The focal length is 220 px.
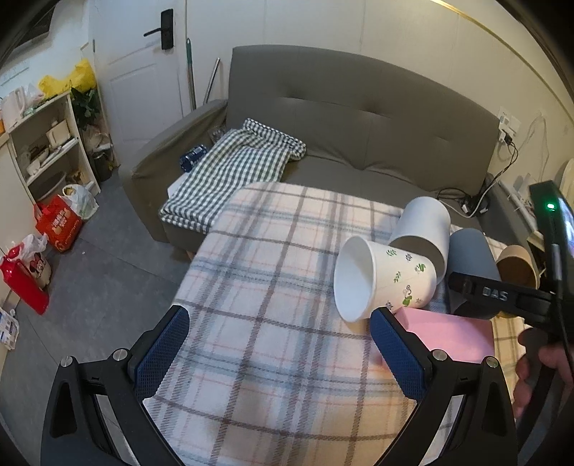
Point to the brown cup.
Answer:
[517, 265]

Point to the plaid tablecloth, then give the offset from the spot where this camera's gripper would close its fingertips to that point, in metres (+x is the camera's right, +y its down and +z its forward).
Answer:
[269, 269], offset (-0.009, -0.011, 0.089)

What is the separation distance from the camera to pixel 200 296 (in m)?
0.194

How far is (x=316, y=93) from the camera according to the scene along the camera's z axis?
663 mm

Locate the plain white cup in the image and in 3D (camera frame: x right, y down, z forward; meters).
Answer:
(423, 225), at (0.141, -0.020, 0.182)

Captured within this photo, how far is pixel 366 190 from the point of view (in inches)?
26.89

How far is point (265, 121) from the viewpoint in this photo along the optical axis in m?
0.778

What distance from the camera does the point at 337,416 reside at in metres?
0.130

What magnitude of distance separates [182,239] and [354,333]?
592 millimetres

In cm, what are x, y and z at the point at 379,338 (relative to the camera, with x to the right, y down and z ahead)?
(4.8, 4.5, 9.2)

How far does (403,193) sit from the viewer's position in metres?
0.692

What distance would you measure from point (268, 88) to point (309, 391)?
910 mm

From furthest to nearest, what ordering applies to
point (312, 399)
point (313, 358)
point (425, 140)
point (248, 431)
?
point (425, 140) → point (313, 358) → point (312, 399) → point (248, 431)

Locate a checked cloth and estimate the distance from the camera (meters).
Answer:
(233, 168), 0.628 meters

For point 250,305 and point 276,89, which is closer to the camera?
point 250,305

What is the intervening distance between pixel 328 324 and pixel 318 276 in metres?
0.052

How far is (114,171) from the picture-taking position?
52.95 inches

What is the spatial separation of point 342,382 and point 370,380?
0.084ft

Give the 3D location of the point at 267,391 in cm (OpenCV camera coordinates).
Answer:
(-0.9, 11.2, 14.4)

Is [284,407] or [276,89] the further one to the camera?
[276,89]

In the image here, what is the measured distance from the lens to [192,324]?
0.175 meters
